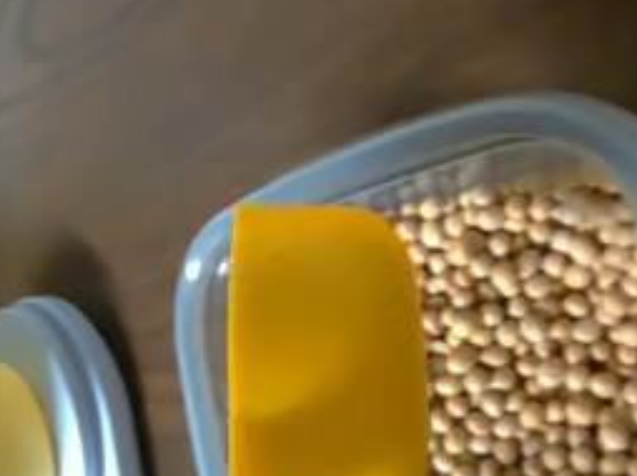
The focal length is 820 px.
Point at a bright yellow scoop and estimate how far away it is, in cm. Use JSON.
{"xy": [327, 334], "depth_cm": 11.6}
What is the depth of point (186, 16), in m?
0.363
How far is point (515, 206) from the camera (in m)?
0.192
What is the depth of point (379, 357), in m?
0.118
